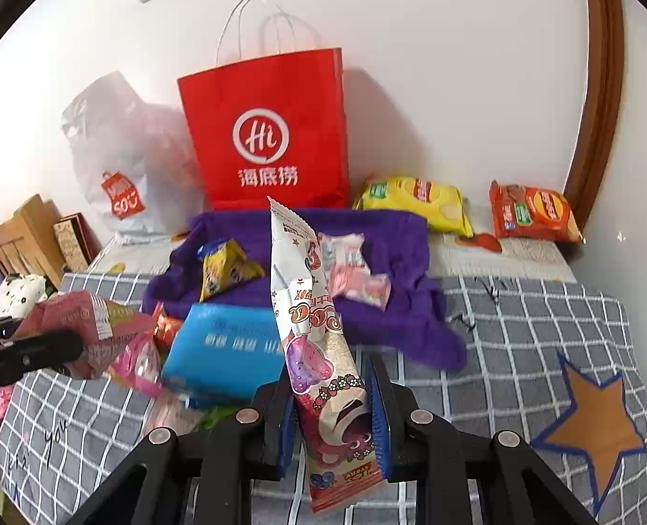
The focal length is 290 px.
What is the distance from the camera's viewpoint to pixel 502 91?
36.2 centimetres

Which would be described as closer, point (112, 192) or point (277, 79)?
point (277, 79)

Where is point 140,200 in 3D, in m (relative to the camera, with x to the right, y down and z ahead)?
(-0.308, -0.111, 0.413)

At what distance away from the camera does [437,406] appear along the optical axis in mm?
227

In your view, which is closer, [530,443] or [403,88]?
[530,443]

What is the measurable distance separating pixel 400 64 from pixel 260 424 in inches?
19.42

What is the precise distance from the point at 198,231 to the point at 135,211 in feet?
0.461

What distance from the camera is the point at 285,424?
74 millimetres

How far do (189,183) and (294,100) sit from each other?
0.774ft

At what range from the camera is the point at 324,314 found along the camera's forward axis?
0.337 feet

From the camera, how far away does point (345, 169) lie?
43.7 cm

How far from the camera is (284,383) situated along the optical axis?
9.1 cm

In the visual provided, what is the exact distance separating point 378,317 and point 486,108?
411mm

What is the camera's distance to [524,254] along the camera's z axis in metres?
0.384

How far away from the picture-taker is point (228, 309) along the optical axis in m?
0.264

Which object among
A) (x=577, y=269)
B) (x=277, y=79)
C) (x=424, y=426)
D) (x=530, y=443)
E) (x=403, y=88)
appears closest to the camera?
(x=424, y=426)

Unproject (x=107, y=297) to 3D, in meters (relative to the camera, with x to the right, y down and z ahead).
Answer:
(-0.347, 0.047, 0.369)

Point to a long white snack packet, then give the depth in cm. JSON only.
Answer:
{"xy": [315, 344], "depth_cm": 9.6}
